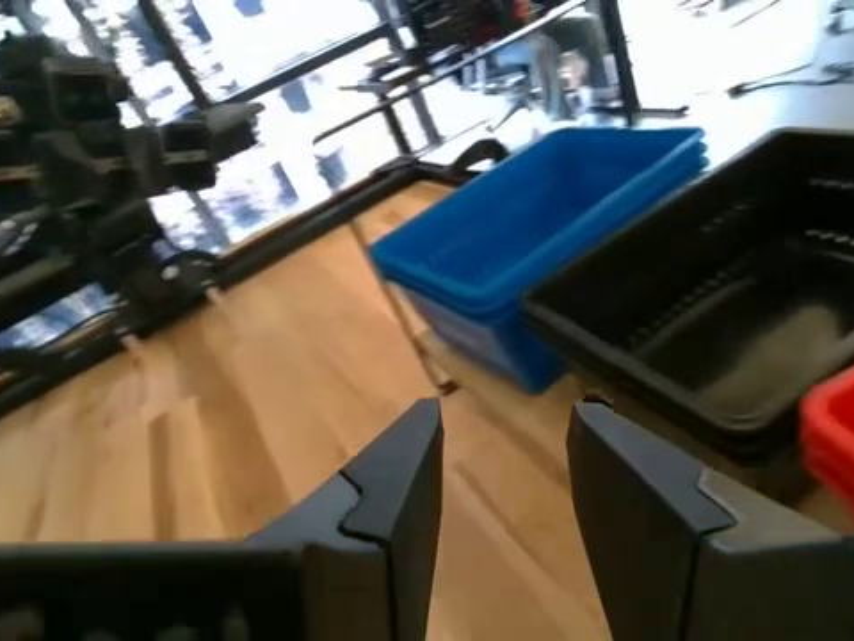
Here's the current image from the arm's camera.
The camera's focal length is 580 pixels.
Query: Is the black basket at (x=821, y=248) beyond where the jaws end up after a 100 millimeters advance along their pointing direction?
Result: yes
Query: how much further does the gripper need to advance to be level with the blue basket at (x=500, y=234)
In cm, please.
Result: 26.5 centimeters more.
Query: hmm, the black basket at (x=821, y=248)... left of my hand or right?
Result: My answer: right.
